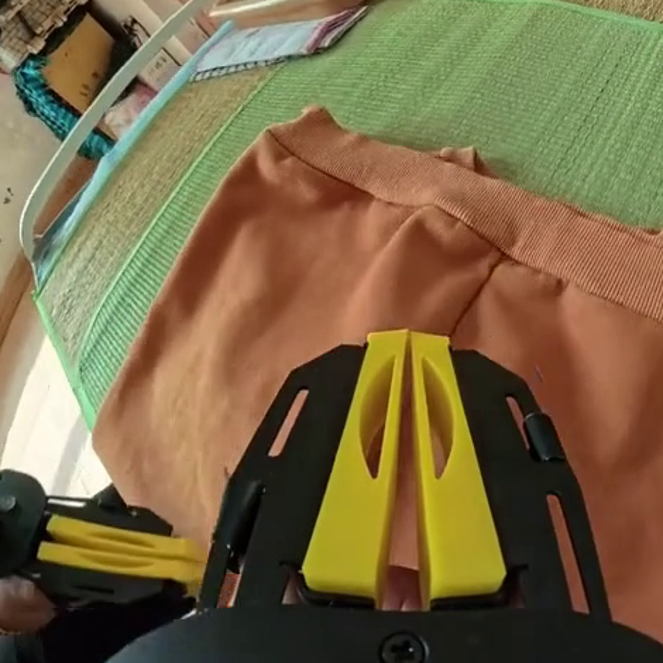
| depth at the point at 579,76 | 306 mm |
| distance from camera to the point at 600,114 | 284 mm |
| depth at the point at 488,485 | 70 mm |
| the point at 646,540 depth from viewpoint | 158 mm |
